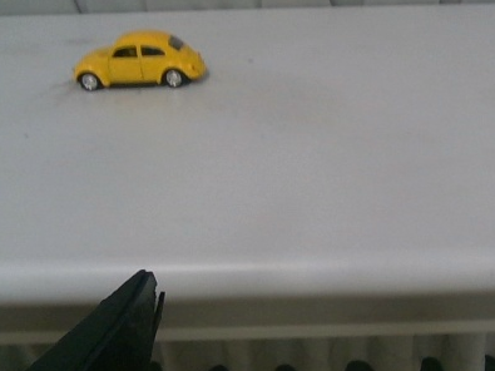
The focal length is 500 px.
<question>What's the z-distance of the toy from the camera? Tell me briefly.</question>
<answer>0.460 metres or so.</answer>
<question>Would you say the toy is left or right of the gripper? Tell me briefly.</question>
<answer>Going by the photo, left.</answer>
